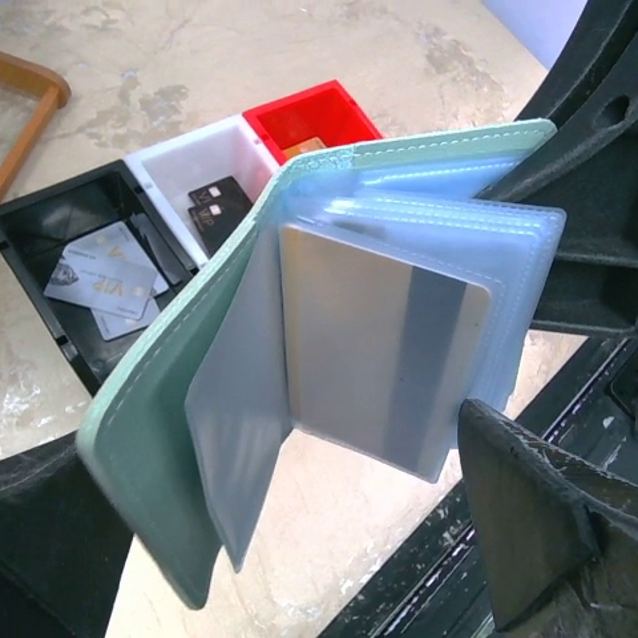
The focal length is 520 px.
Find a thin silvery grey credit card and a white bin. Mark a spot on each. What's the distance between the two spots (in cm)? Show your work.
Thin silvery grey credit card: pixel (97, 282), depth ≈ 47.3 cm
White bin: pixel (221, 149), depth ≈ 51.0 cm
Offset across the image ≈ 17.1 cm
Depth offset = 51.0 - 47.3 = 3.7 cm
Total distance = √(offset across the image² + depth offset²) = √(17.1² + 3.7²) = 17.5 cm
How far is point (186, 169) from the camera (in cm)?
50.2
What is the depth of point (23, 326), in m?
0.446
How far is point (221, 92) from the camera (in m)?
0.596
